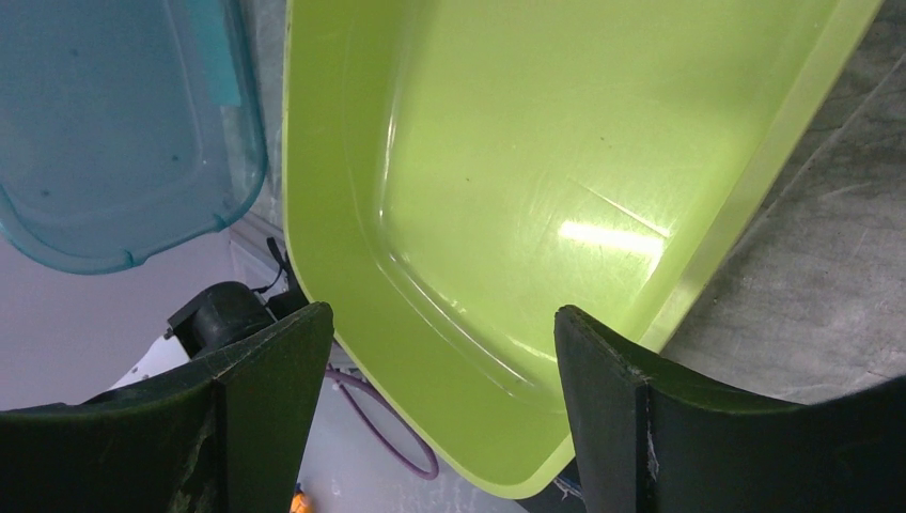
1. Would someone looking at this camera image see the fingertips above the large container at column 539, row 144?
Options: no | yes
no
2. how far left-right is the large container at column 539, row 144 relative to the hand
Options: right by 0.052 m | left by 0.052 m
right by 0.052 m
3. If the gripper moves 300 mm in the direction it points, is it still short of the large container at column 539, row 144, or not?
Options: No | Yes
No
